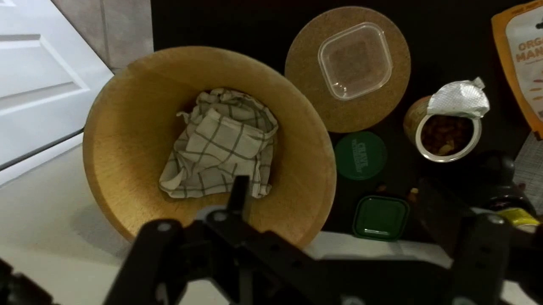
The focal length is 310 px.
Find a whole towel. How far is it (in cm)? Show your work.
Position in the image: (225, 144)
Edge pixels: (176, 140), (273, 152)
Size in pixels = √((273 - 176)² + (152 - 140)²) = 98 px
Actual size ≈ 15.6 cm
Distance from the camera = focal length · actual size / size in pixels = 310 · 15.6 / 98 = 49.3 cm
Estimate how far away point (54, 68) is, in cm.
96.7
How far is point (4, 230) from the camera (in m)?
0.509
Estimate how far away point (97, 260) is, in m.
0.473
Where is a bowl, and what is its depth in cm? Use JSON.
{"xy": [127, 140], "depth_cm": 42.1}
